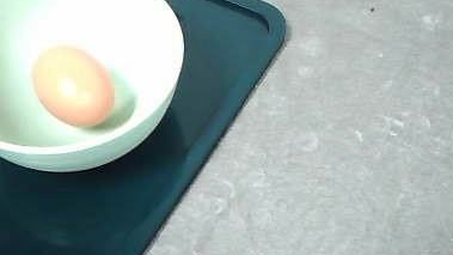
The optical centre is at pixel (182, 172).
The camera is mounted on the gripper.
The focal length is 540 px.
What is the position of the tan egg expressed in the camera frame? Axes: x forward, y left, z up. Answer in millimeters. -> (307, 62, 49)
